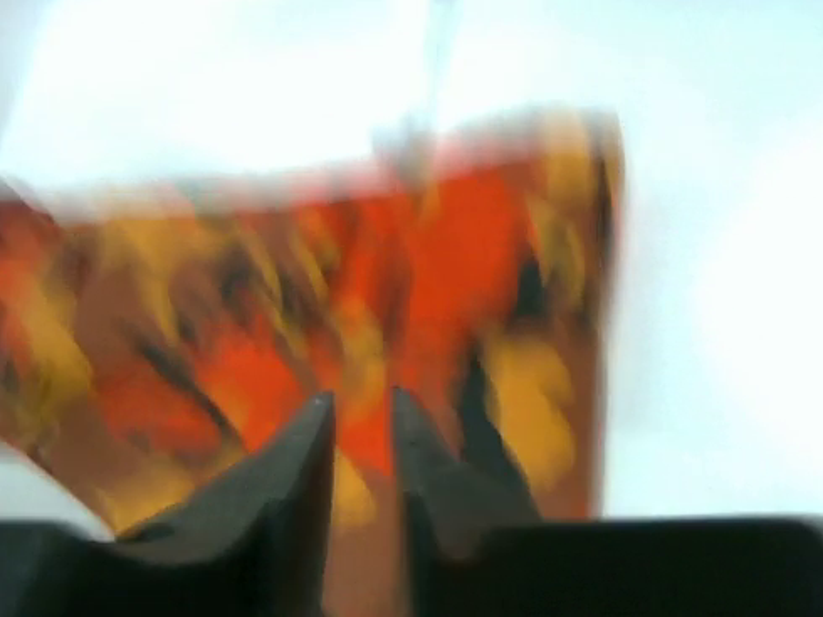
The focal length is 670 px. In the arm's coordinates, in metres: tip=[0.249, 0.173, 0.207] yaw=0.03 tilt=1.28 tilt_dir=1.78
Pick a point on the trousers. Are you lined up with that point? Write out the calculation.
Trousers: at (266, 281)
Where the gripper would land if lowered vertically: (578, 481)
Error right in the picture ≈ -0.172 m
Error up in the picture ≈ 0.127 m
Picture right, in the arm's axes = (cos(yaw), sin(yaw)) = (cos(0.03), sin(0.03)) = (1.000, 0.030)
Picture up, in the arm's axes = (-sin(yaw), cos(yaw)) = (-0.030, 1.000)
Move = error right × picture right + error up × picture up = -0.172 × (1.000, 0.030) + 0.127 × (-0.030, 1.000) = (-0.176, 0.122) m
Target = tip + move = (0.249, 0.173) + (-0.176, 0.122) = (0.073, 0.295) m
Distance to move = √((-0.176)² + 0.122²) = 0.214 m
Lined up (within 0.02 m)? 0.214 ≥ 0.02, so no
